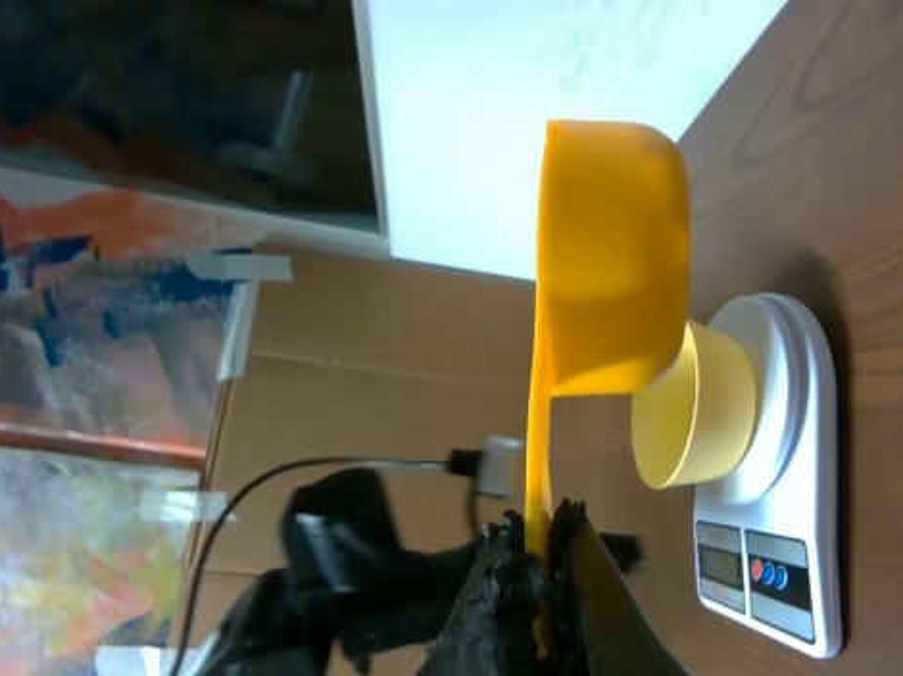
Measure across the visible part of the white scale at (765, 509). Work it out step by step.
Physical span ≈ 21.2 cm
Opposite edges: (760, 294), (770, 636)
Span in pixels = √((770 − 760)² + (636 − 294)²) = 342 px
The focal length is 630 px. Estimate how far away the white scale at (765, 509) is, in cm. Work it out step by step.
Distance = focal length × physical span / span in pixels = 630 × 21.2 / 342 = 39.1 cm
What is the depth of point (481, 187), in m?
0.904
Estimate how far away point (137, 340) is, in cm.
112.3
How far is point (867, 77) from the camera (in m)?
0.390
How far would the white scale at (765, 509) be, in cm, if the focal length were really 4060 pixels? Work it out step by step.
Distance = focal length × physical span / span in pixels = 4060 × 21.2 / 342 = 251.7 cm
